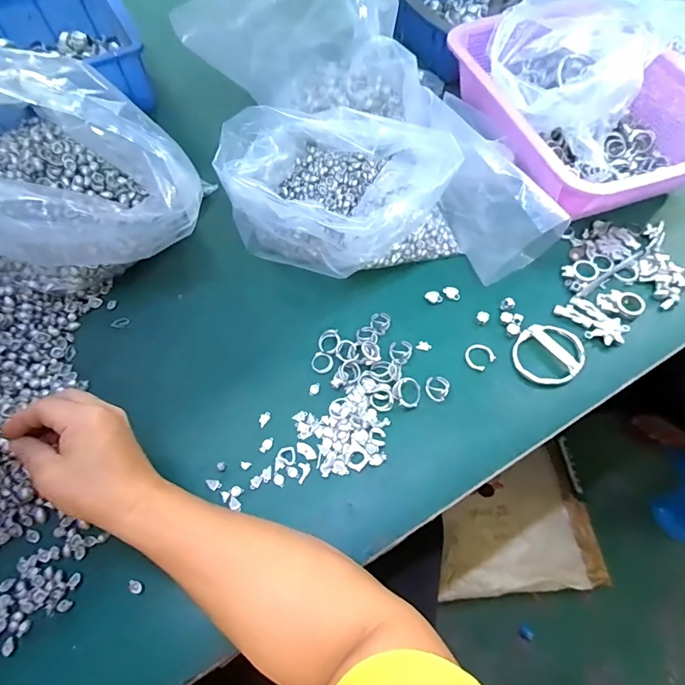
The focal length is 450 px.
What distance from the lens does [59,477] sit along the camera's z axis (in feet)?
0.983

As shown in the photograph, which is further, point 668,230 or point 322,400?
point 668,230

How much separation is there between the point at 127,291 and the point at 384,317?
276mm

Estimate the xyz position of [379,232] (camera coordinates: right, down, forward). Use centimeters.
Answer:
(3.5, -10.5, 42.6)

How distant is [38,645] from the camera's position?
33.1 centimetres

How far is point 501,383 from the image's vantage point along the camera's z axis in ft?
1.351

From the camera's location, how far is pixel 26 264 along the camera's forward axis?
453 mm

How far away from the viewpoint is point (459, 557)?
0.938 metres

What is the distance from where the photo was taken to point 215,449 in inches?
15.57

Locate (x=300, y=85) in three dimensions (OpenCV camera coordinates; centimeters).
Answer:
(-5.1, -30.9, 53.7)

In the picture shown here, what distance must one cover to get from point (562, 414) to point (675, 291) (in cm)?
18.5

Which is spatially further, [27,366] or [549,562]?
[549,562]

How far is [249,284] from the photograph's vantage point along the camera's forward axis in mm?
475

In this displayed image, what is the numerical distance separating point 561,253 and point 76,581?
21.17 inches

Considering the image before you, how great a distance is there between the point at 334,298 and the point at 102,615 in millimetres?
332

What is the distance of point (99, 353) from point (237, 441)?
0.593 ft

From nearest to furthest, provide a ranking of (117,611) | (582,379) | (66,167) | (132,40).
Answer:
(117,611)
(582,379)
(66,167)
(132,40)

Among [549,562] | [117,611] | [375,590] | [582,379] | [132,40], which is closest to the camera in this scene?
[375,590]

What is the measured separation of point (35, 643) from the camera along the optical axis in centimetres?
33.2

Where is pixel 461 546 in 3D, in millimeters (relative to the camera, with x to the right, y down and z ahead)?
(253, 434, 948)

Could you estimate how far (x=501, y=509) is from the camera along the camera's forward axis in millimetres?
972

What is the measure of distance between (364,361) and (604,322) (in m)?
0.236
